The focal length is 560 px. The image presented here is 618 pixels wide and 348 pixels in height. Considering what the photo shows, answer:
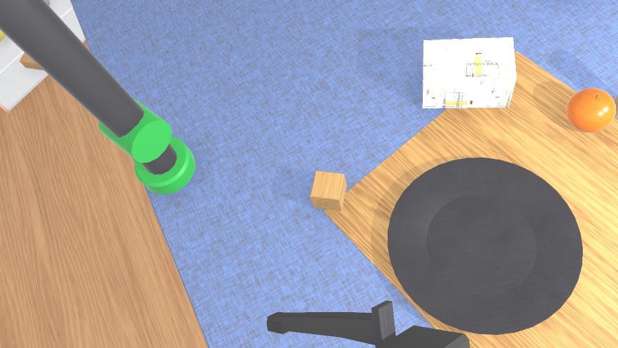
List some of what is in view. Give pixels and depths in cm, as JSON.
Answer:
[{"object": "plate", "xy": [485, 246], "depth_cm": 73.0}, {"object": "box", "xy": [468, 72], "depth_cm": 77.8}, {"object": "cube", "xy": [328, 190], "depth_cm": 76.4}]

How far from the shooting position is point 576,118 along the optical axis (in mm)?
756

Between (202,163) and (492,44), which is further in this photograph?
(202,163)

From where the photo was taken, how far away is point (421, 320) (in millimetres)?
705

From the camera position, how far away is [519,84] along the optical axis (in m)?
0.840

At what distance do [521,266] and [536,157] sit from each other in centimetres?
16.6

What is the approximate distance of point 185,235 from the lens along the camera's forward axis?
81.6cm

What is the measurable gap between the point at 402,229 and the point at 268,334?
225 mm

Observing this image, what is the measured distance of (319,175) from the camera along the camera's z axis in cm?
77.8

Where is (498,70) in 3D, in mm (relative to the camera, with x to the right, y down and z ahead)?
(263, -144, 772)

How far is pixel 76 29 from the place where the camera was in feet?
7.381

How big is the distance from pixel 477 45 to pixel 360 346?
450mm

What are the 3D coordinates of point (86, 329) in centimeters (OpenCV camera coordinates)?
(-66.3, 46.4, 165.7)

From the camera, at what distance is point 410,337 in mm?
373

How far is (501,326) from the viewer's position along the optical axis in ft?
2.197

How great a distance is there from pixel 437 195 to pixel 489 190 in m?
0.070

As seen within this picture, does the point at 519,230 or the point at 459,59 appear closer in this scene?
the point at 519,230

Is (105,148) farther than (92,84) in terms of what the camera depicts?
Yes
